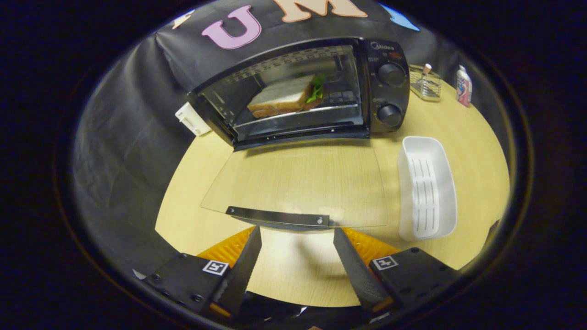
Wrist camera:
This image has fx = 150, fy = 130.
Point to the toaster oven, then give the depth in m. (Use 'null' if it's out of view.)
<302, 89>, 0.208 meters
Point to the sandwich, then give the depth in m. (Use 'null' if it's out of view.)
<282, 97>, 0.212 meters
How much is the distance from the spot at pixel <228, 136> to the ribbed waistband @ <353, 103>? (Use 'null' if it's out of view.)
null
